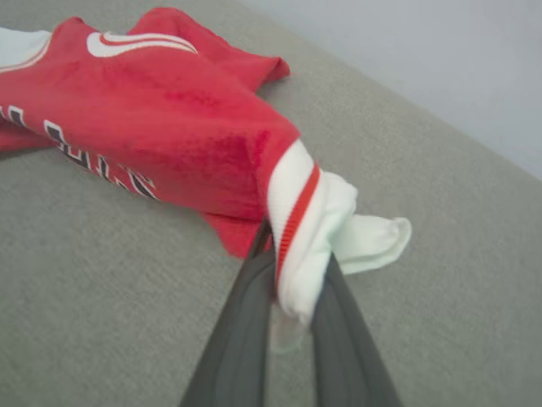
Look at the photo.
Between the surface at (x=197, y=35) and the surface at (x=375, y=17), how much farther out is the latter? Report lengths in centimeters. Roughly is fine. Say it as you would aloud. -> eighteen centimetres
What distance is the surface at (x=159, y=219) from the camera at? Report lengths in centimeters. Roughly is fine. Say it as you would aloud. -> nineteen centimetres
What's the z-distance of the surface at (x=412, y=94) from the camera? Report lengths in centimeters. Roughly is fine. Say it as you would aloud. -> forty-eight centimetres
farther from camera: the surface at (x=144, y=228) or the surface at (x=380, y=40)? -> the surface at (x=380, y=40)
Straight-line distance, the surface at (x=380, y=40) to the surface at (x=174, y=219)? Report lengths in centimeters. Roughly is fine. Say it as you would aloud. -> forty-seven centimetres
What's the camera's distance to the surface at (x=174, y=219)? Report lengths in centimeters. Roughly is fine. Say it as you would aloud. -> nineteen centimetres
How far from the surface at (x=375, y=17) is the surface at (x=412, y=94)? Report lengths in centimeters. Roughly is fine. Say it as you would aloud. -> fifteen centimetres
